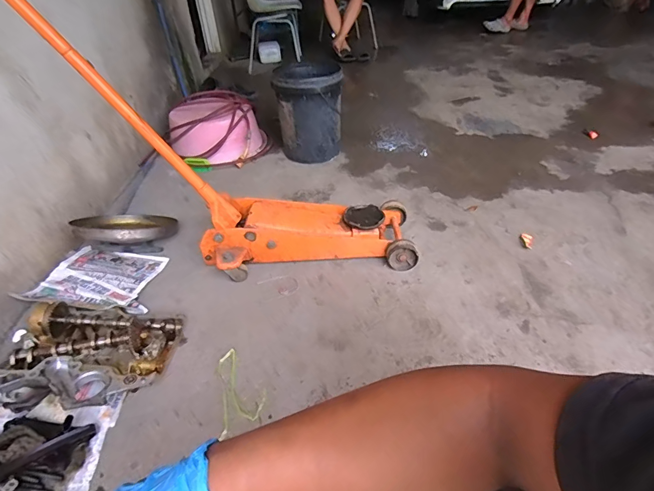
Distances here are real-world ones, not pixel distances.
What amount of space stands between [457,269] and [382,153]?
838mm

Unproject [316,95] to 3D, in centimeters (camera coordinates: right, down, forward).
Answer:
(-4.4, -62.0, 158.9)

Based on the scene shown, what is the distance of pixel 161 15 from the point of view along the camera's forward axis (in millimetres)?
2092

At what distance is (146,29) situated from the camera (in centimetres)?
193.3

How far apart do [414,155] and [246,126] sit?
0.806 m

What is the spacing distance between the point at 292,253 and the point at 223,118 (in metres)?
0.892

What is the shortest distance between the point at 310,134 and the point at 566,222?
3.507 feet

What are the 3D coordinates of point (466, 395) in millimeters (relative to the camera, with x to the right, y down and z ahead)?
(95, 102, 262)

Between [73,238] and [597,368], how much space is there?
5.163ft

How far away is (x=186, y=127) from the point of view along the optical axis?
176.7cm

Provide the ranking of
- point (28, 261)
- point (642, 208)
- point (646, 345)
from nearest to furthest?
point (646, 345), point (28, 261), point (642, 208)

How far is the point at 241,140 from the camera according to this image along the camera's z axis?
1.790 meters

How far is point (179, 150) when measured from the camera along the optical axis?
1.805 metres

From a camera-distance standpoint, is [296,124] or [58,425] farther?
[296,124]

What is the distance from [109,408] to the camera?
87.7cm

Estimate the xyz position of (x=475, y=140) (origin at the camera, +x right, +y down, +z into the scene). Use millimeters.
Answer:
(738, -519, 1905)

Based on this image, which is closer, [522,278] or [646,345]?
[646,345]

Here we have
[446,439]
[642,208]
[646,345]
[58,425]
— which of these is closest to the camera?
[446,439]

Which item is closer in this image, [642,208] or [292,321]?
[292,321]

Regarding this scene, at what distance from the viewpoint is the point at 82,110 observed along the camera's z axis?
1.384 metres

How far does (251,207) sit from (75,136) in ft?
2.290

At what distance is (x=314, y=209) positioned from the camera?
4.151ft

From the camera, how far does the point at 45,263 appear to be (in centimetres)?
118.2
